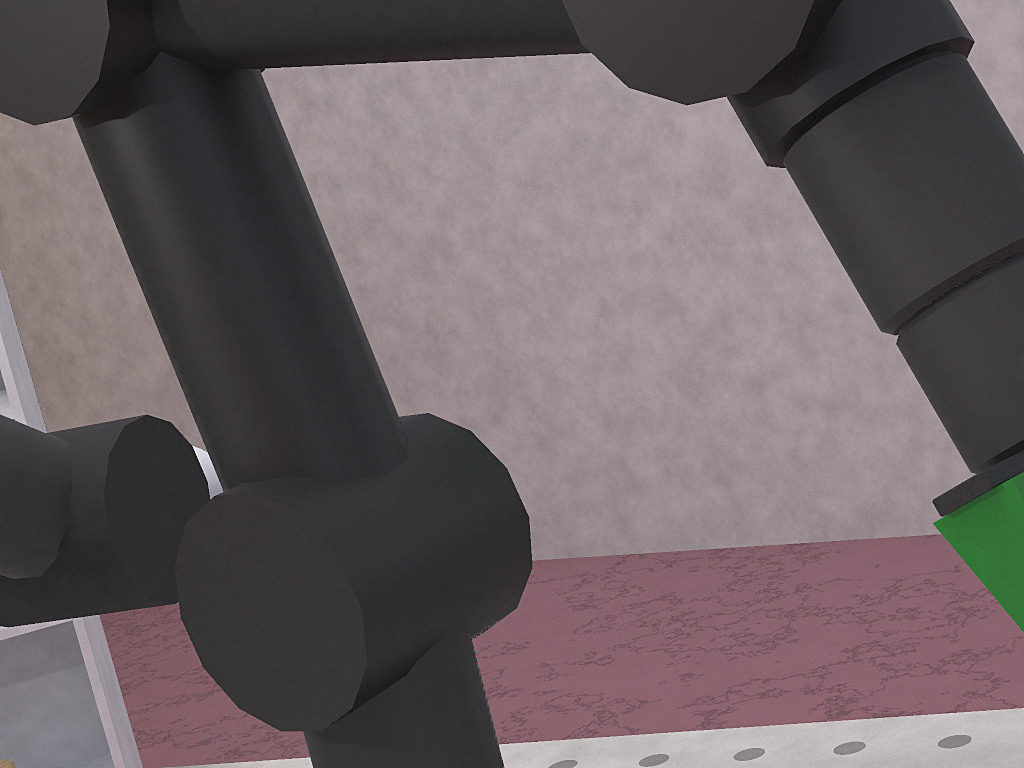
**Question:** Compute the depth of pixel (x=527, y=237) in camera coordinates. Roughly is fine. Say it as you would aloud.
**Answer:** four hundred twenty-five centimetres

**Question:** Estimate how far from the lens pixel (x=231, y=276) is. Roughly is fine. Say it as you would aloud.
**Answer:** eighty centimetres

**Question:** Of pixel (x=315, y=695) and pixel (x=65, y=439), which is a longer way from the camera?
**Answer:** pixel (x=65, y=439)

